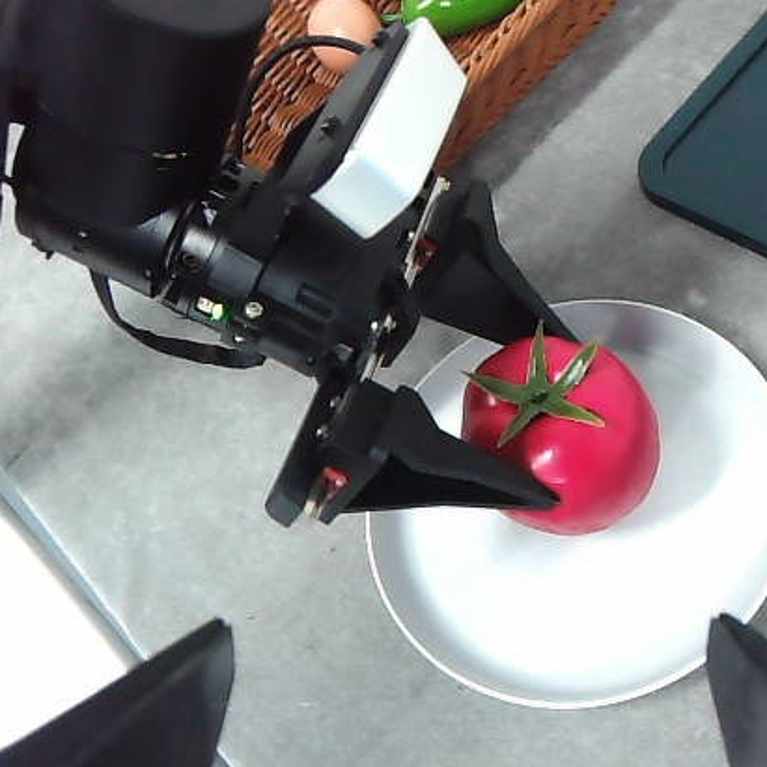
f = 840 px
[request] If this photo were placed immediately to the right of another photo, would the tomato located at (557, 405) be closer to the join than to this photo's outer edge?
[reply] no
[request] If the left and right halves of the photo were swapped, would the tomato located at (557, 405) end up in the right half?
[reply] no
